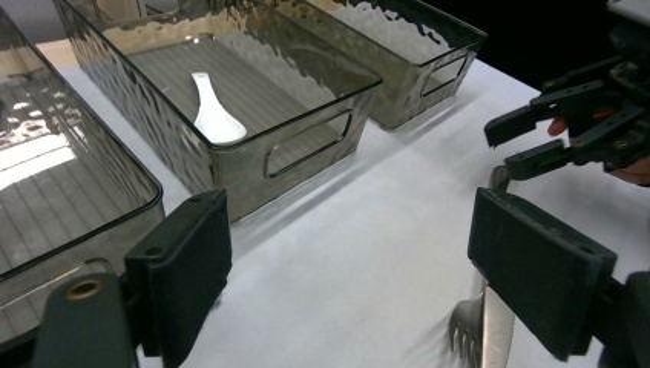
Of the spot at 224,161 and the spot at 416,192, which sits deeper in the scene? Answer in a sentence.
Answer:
The spot at 416,192 is the more distant one.
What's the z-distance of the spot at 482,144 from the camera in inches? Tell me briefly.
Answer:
14.3 in or so.
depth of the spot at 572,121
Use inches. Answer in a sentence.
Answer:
I'd estimate 11.1 in.
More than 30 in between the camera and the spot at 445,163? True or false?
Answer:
False
